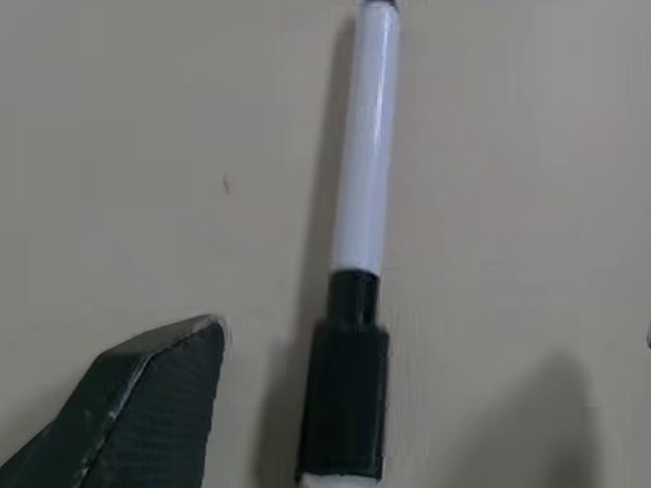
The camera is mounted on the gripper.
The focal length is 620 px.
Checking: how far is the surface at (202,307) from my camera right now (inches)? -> 4.1 inches
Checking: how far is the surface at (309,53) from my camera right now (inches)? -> 5.2 inches
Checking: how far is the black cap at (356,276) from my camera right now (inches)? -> 4.1 inches
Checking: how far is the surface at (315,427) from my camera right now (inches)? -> 3.6 inches
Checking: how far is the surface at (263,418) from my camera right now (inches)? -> 3.8 inches
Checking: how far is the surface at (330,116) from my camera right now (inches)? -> 4.9 inches
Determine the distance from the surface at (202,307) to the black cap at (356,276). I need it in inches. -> 1.0 inches
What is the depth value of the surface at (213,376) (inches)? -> 3.8 inches
